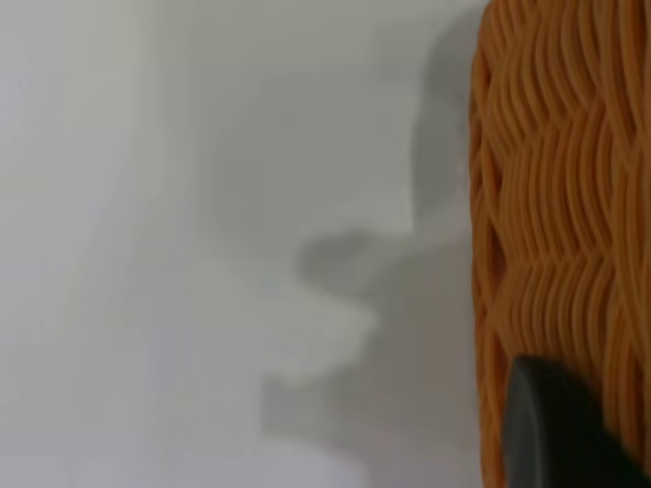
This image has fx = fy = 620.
nearest to cam (point column 13, row 76|point column 624, row 426): point column 624, row 426
point column 540, row 401 camera distance (millimetres): 105
farther item, point column 1, row 360 vs point column 544, row 467: point column 1, row 360
point column 1, row 360 → point column 540, row 401 length (millimetres): 266
point column 544, row 469 depth estimate (millimetres): 87
